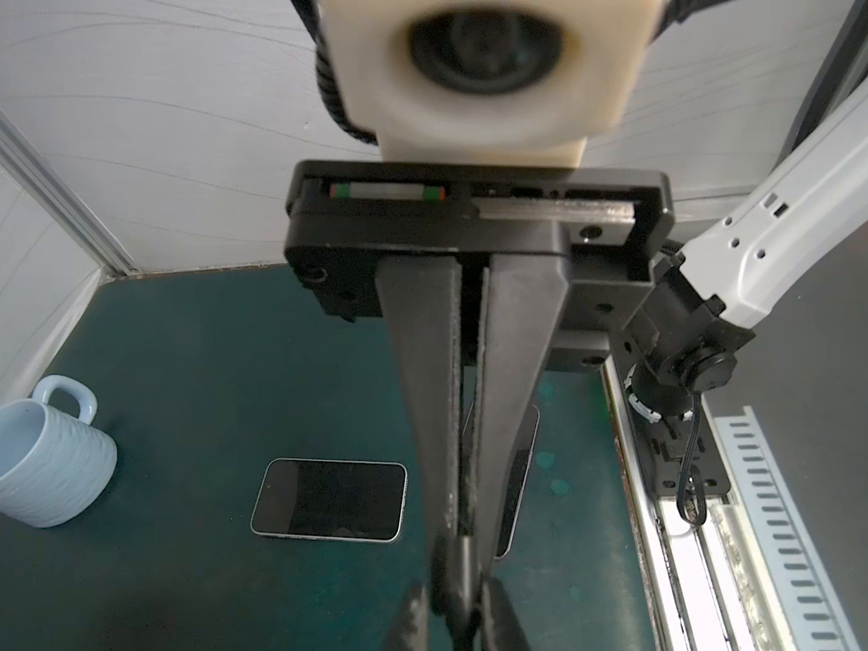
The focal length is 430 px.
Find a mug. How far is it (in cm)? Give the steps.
Pixel: (31, 462)
Opposite edges: (0, 407), (71, 517)
Apparent size = sqrt((71 - 0)^2 + (517 - 407)^2) = 131 px
Actual size: about 12.3 cm
Distance from the camera = focal length * actual size / apparent size = 430 * 12.3 / 131 = 40.4 cm
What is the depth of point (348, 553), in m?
0.391
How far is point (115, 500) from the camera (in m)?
0.448
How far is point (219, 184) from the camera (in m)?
0.603
